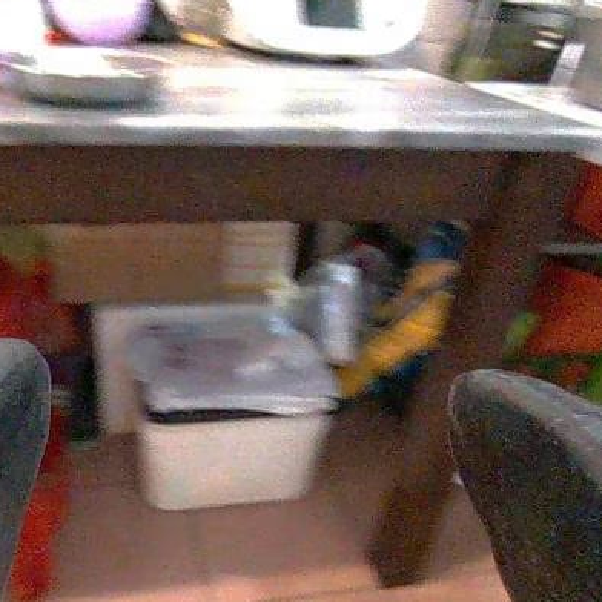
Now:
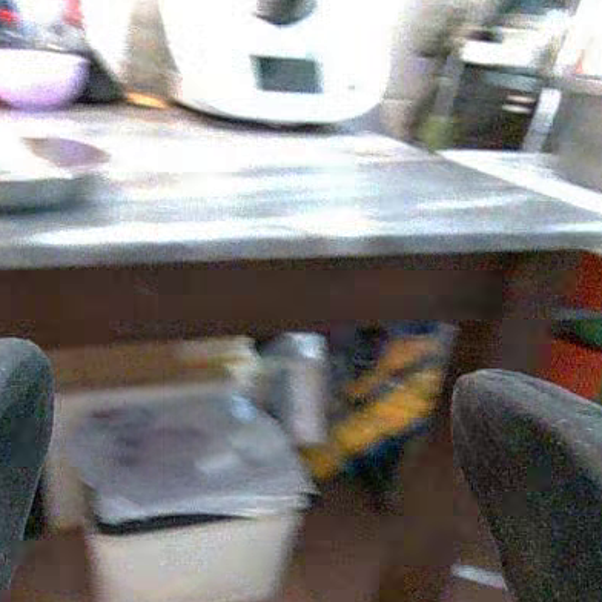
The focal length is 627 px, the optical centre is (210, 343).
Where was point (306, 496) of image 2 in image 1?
[334, 400]
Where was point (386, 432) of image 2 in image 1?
[410, 349]
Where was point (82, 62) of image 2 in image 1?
[144, 2]
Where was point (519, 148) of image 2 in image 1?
[547, 81]
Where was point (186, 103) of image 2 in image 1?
[237, 42]
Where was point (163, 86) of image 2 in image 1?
[216, 27]
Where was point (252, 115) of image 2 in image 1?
[296, 49]
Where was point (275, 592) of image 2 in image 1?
[305, 489]
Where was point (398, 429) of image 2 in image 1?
[421, 346]
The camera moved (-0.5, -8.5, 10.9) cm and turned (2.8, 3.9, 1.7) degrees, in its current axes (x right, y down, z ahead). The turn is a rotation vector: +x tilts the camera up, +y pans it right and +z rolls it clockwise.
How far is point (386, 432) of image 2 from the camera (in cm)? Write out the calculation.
In image 1: (410, 349)
Lens distortion: small
With the camera's turn undone = (410, 349) rotated by (-2.8, -3.9, -1.7) degrees = (365, 374)
Shift in y = 374 - 432 = -58 px
Pixels from centre = 374 - 343 = 31 px
Depth = (focal length * move down - pixels from centre * move ahead) / shift = (627 * (-8.5) - 31 * 10.9) / (-58) = (-5329.5 - 337.9) / (-58) = -5667.4 / (-58) = 97.7 cm
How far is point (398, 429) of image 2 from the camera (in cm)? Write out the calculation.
In image 1: (421, 346)
Lens distortion: small
With the camera's turn undone = (421, 346) rotated by (-2.8, -3.9, -1.7) degrees = (375, 371)
Shift in y = 371 - 429 = -58 px
Pixels from centre = 371 - 343 = 28 px
Depth = (focal length * move down - pixels from centre * move ahead) / shift = (627 * (-8.5) - 28 * 10.9) / (-58) = (-5329.5 - 305.2) / (-58) = -5634.7 / (-58) = 97.1 cm
